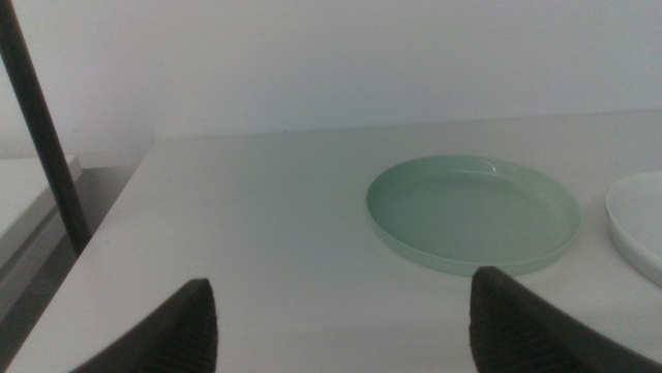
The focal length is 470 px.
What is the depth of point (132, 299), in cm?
35.7
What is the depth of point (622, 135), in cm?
57.2
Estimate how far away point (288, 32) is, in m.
0.567
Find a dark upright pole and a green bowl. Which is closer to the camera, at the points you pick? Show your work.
Dark upright pole: pixel (42, 135), depth ≈ 37.2 cm
Green bowl: pixel (473, 211), depth ≈ 43.6 cm
Compare the depths: 37.2 < 43.6
Answer: dark upright pole
